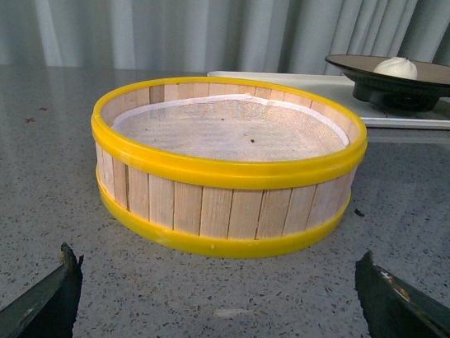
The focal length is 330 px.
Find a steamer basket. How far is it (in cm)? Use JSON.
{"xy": [213, 207], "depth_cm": 19.4}
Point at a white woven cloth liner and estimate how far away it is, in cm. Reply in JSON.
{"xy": [236, 127], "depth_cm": 34.1}
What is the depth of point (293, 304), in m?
0.182
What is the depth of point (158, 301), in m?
0.181
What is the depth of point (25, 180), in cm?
28.5
